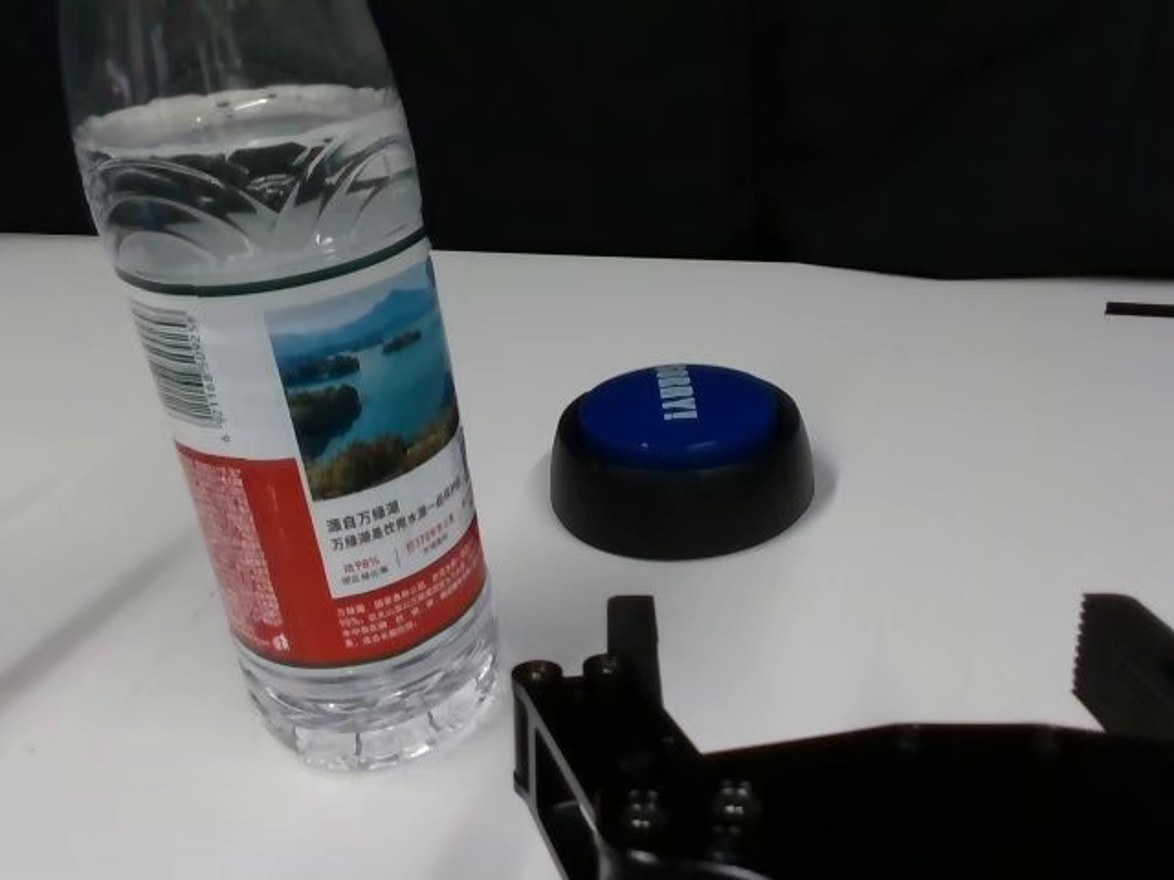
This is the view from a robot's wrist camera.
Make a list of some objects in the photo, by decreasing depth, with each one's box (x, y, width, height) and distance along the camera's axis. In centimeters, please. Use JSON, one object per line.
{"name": "blue push button", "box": [578, 365, 202, 104], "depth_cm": 34.6}
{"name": "clear plastic water bottle", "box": [61, 0, 434, 768], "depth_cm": 19.4}

